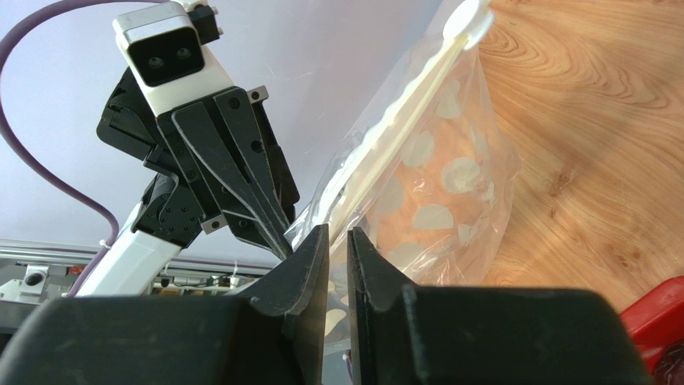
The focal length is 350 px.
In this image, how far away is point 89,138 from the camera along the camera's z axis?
2.009ft

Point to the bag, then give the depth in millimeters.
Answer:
(450, 184), 177 millimeters

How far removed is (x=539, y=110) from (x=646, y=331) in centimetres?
24.8

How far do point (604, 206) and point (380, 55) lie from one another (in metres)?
0.43

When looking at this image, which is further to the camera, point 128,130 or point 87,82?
point 87,82

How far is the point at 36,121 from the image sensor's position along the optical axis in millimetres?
582

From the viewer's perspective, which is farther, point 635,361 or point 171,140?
point 171,140

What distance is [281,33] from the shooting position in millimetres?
567

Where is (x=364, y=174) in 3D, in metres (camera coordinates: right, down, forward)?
(0.011, -0.007, 0.137)

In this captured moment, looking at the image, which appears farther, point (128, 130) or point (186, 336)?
point (128, 130)

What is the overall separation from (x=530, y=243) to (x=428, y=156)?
10.42 inches

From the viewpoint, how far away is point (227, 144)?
0.763 ft

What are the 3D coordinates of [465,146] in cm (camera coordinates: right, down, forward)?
(6.5, -2.3, 17.4)

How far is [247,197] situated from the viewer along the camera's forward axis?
0.22 m

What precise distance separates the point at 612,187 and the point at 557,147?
6.9 cm

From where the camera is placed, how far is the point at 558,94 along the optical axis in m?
0.36

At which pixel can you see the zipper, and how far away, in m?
[401,120], 0.135 m

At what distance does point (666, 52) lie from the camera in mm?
285

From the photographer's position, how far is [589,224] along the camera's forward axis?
12.33 inches
